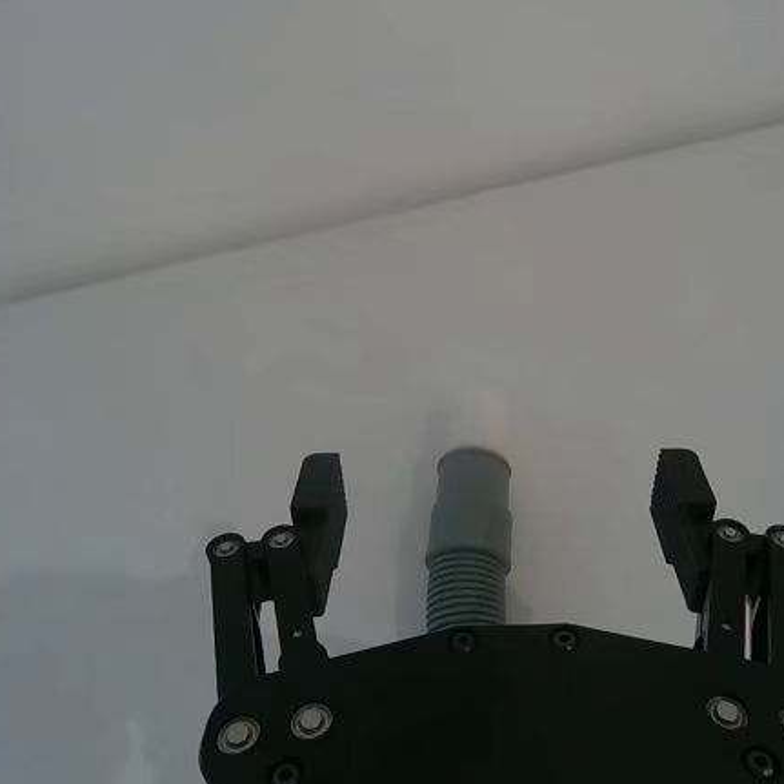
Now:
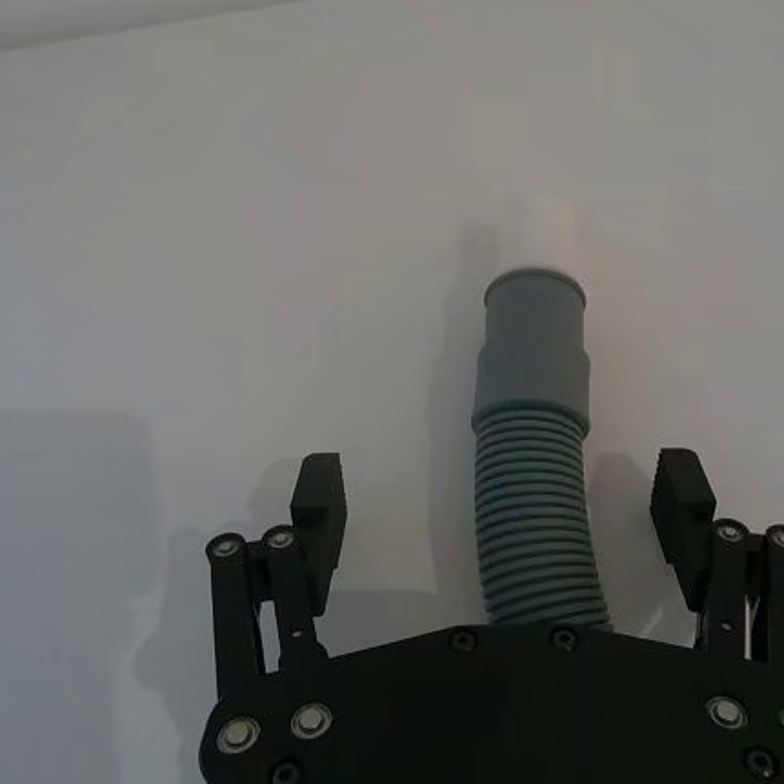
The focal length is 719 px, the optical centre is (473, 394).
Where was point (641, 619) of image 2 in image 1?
hidden
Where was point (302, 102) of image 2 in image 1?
[308, 319]
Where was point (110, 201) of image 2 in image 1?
[166, 402]
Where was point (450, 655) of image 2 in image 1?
on the gripper
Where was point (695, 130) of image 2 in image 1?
[603, 324]
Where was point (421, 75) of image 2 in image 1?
[396, 293]
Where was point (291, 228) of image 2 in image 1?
[300, 417]
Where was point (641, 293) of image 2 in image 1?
[560, 456]
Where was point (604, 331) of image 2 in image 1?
[532, 487]
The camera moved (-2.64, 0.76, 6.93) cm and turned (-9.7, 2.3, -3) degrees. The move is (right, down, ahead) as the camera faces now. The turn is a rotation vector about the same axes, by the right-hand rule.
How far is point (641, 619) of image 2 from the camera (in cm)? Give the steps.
In image 1: hidden, so can't triangulate
Depth ≈ 17.0 cm
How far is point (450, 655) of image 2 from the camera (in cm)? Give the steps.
In image 1: it moves with the camera, so can't triangulate
Depth ≈ 11.0 cm
